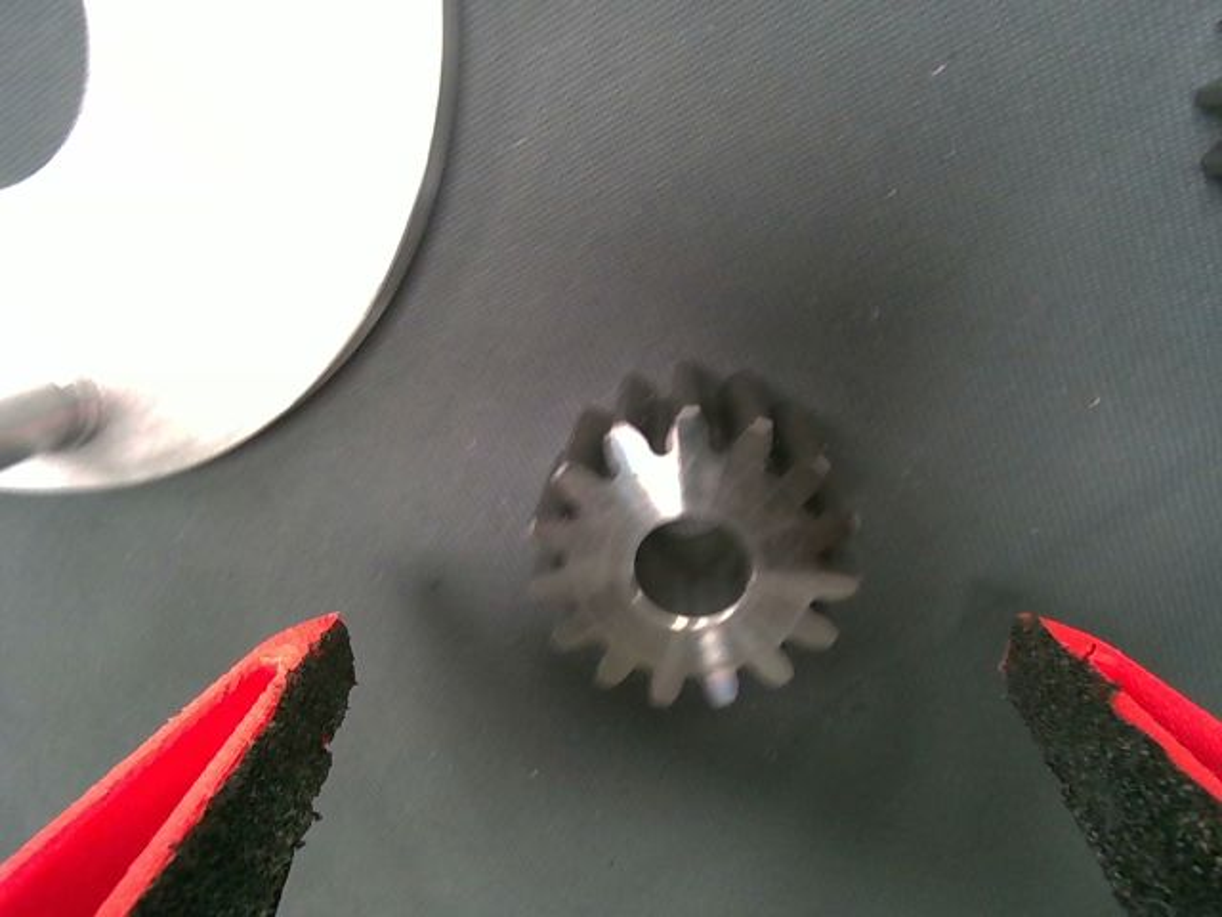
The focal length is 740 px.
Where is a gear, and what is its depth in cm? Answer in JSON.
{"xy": [684, 535], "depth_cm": 10.8}
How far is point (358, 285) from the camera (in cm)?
10.0
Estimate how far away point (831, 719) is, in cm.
12.7
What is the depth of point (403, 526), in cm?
11.9
